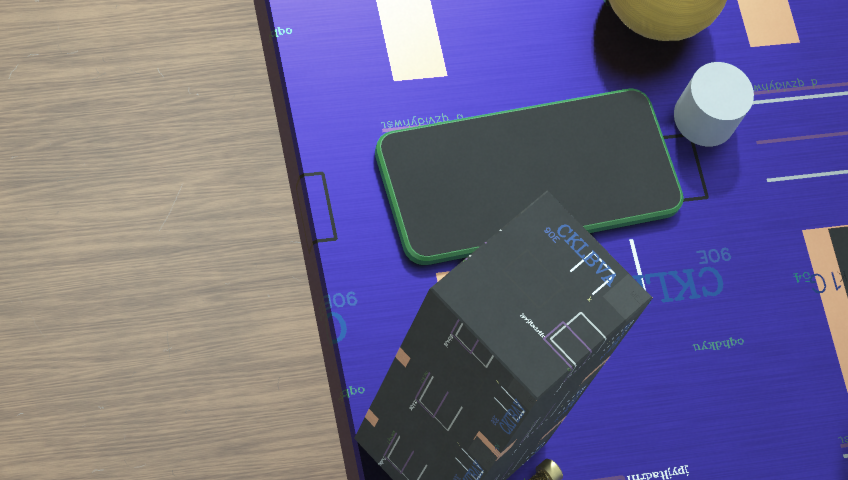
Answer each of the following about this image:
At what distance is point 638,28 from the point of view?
3.960 ft

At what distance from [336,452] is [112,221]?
271 millimetres

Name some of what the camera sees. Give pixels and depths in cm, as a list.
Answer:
- box (501,351): 94.2 cm

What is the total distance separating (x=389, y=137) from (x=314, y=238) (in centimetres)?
6.5

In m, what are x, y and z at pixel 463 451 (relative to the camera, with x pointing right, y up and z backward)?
(0.017, -0.091, -1.025)

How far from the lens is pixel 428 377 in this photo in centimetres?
100.4

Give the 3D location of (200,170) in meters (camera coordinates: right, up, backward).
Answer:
(-0.190, 0.059, -2.021)

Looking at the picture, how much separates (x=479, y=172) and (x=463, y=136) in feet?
0.068

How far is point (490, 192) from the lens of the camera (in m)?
1.171

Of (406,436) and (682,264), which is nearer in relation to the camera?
(406,436)

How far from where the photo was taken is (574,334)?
95.1 cm

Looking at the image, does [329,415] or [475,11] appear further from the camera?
[329,415]

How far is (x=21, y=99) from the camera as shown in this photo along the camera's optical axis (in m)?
2.016

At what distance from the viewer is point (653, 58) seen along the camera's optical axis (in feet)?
4.036

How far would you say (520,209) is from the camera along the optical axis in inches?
46.09

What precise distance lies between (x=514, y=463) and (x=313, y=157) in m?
0.192

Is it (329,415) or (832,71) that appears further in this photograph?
(329,415)

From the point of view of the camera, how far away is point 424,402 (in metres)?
1.024
